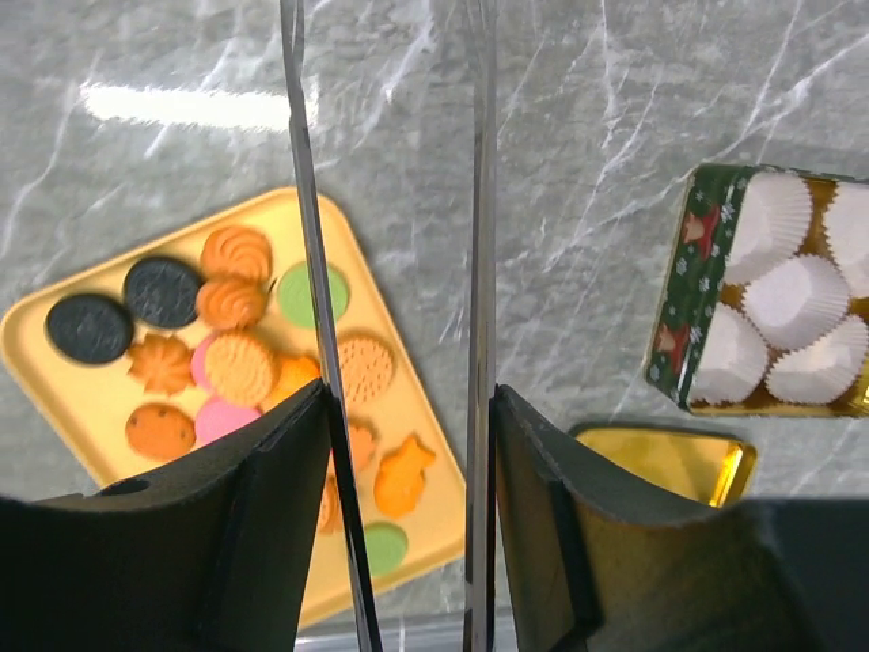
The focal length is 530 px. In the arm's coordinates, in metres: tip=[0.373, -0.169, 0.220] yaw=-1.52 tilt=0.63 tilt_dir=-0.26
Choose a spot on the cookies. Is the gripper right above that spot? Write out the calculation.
Cookies: at (238, 368)
Where the gripper would land: (358, 268)
Gap right in the picture ~ -0.076 m
Gap up in the picture ~ -0.056 m
Picture right, in the arm's axes = (cos(yaw), sin(yaw)) = (cos(-1.52), sin(-1.52)) = (0.051, -0.999)
Picture up, in the arm's axes = (-sin(yaw), cos(yaw)) = (0.999, 0.051)
Move = gap right * picture right + gap up * picture up = -0.076 * (0.051, -0.999) + (-0.056) * (0.999, 0.051) = (-0.060, 0.073) m
Target = tip + move = (0.373, -0.169) + (-0.060, 0.073) = (0.313, -0.096) m
Distance to move = sqrt((-0.060)**2 + 0.073**2) = 0.094 m
Lined up (within 0.02 m)? 0.094 >= 0.02, so no
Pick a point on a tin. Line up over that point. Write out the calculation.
Tin: at (686, 313)
Where the gripper would land: (358, 268)
Gap right in the picture ~ 0.223 m
Gap up in the picture ~ -0.033 m
Picture right, in the arm's axes = (cos(yaw), sin(yaw)) = (cos(-1.52), sin(-1.52)) = (0.051, -0.999)
Picture up, in the arm's axes = (-sin(yaw), cos(yaw)) = (0.999, 0.051)
Move = gap right * picture right + gap up * picture up = 0.223 * (0.051, -0.999) + (-0.033) * (0.999, 0.051) = (-0.022, -0.224) m
Target = tip + move = (0.373, -0.169) + (-0.022, -0.224) = (0.351, -0.393) m
Distance to move = sqrt((-0.022)**2 + (-0.224)**2) = 0.225 m
Lined up to begin with (within 0.02 m)? 0.225 >= 0.02, so no
